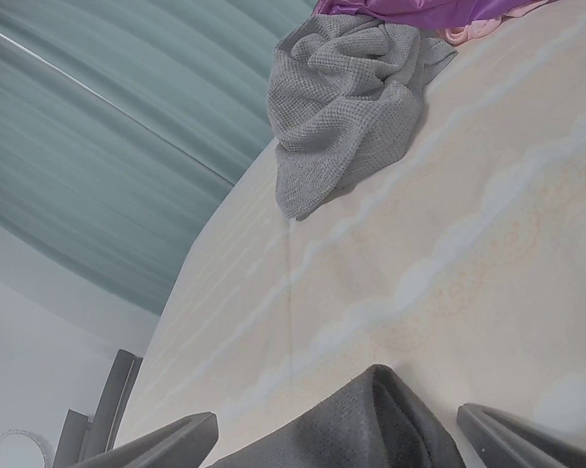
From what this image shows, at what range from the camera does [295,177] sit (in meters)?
0.239

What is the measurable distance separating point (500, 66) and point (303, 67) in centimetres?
15.2

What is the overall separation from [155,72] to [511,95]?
5.292 feet

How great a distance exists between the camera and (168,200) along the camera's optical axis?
1.714 m

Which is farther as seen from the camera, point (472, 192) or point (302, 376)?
point (302, 376)

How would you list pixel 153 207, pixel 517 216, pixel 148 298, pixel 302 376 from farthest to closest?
pixel 148 298, pixel 153 207, pixel 302 376, pixel 517 216

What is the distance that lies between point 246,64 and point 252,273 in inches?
52.00

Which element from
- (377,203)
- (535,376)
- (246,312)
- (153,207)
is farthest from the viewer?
(153,207)

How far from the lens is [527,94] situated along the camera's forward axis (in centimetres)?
10.6

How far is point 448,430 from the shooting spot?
0.054m

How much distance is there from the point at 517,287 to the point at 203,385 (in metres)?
0.272

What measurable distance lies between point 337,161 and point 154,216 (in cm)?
189.1

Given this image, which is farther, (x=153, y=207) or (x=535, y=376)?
(x=153, y=207)

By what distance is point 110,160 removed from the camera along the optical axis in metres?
1.541

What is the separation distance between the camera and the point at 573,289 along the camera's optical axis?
0.049m

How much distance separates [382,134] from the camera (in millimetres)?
165

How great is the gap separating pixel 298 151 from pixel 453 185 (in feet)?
0.468

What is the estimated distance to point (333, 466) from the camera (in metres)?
0.065

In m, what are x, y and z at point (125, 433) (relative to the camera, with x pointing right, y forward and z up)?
(-0.480, 0.529, -0.506)

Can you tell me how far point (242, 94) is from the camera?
1328 millimetres

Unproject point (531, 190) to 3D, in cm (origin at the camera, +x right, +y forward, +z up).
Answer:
(9.1, 7.8, 2.1)

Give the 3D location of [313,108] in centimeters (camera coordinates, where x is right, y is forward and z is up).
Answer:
(1.5, 21.4, 10.4)
